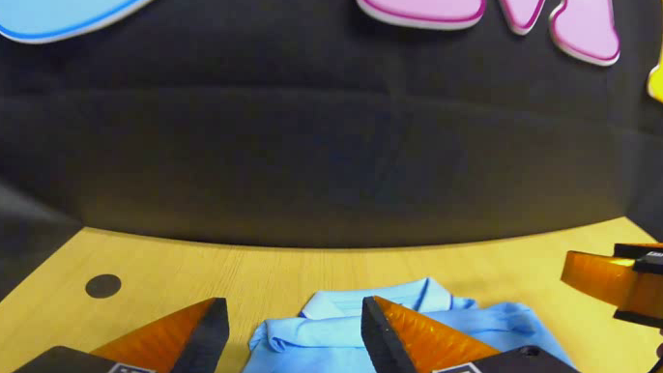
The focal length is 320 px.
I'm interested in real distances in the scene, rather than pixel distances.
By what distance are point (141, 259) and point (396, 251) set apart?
372mm

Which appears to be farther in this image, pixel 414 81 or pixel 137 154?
pixel 137 154

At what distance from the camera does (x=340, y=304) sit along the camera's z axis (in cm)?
33.0

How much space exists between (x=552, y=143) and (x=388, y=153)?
21.8 cm

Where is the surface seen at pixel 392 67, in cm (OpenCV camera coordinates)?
(5.5, -11.3, 24.2)

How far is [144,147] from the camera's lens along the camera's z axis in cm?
28.0

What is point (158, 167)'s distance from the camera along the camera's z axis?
0.30 meters

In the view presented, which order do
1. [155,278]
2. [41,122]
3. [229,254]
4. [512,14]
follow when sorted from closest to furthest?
[512,14] < [41,122] < [155,278] < [229,254]

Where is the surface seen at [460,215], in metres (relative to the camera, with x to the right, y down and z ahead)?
(0.172, 0.046, 0.385)

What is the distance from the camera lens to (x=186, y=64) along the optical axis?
221 mm

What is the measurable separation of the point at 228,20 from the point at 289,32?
0.05 metres

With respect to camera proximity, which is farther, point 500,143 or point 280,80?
point 500,143

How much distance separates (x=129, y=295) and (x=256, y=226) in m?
0.20

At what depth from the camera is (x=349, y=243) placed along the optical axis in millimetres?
419

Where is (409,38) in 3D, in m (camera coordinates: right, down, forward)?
(0.069, -0.137, 0.224)

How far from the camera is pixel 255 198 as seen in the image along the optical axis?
0.35 meters

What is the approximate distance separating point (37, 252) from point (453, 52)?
662mm

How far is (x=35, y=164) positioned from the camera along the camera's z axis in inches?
10.91

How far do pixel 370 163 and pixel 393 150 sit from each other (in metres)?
0.03

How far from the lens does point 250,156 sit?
299 mm

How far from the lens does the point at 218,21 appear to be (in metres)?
0.20

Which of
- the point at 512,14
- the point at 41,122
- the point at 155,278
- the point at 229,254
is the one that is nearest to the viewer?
the point at 512,14
